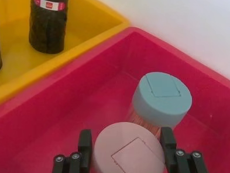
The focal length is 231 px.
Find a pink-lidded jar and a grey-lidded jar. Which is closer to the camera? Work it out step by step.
Pink-lidded jar: at (124, 158), depth ~ 13.6 cm
Grey-lidded jar: at (162, 100), depth ~ 18.5 cm
Depths: 13.6 < 18.5
Closer to the camera: pink-lidded jar
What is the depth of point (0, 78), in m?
0.265
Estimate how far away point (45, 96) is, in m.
0.192
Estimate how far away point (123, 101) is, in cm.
27.5
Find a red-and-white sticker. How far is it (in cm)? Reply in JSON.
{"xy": [48, 3], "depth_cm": 25.3}
